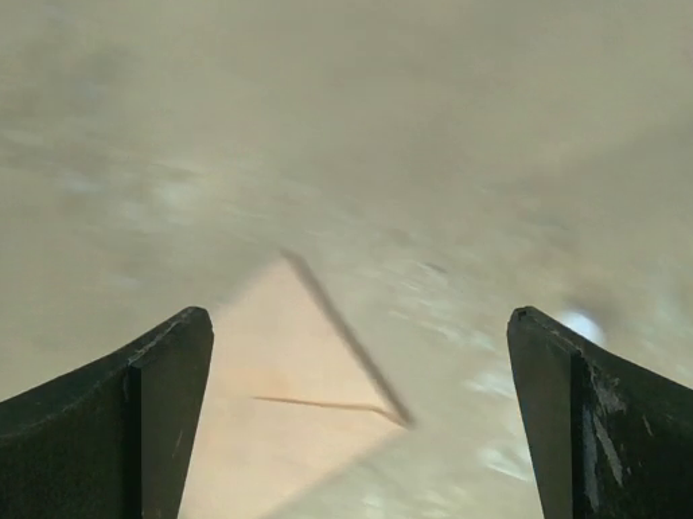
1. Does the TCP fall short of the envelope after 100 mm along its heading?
No.
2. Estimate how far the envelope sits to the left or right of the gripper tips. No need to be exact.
33 mm left to line up with the envelope.
